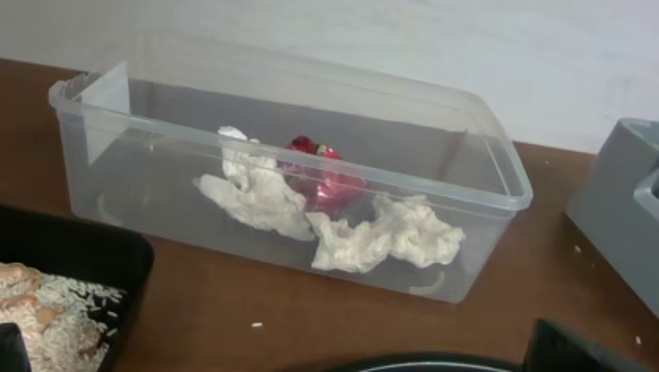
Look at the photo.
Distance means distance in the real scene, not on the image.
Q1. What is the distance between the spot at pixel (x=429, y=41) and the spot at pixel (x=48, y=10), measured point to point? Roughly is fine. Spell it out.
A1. Forty-two centimetres

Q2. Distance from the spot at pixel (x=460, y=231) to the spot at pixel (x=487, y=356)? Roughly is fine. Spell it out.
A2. Seven centimetres

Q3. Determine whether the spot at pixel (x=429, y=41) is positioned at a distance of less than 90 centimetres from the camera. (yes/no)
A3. Yes

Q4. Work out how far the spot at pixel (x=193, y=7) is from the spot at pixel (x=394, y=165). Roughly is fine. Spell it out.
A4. Twenty-seven centimetres

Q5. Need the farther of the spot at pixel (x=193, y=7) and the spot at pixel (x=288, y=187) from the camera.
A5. The spot at pixel (x=193, y=7)

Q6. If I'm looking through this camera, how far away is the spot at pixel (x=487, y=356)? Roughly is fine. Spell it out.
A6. Thirty-one centimetres

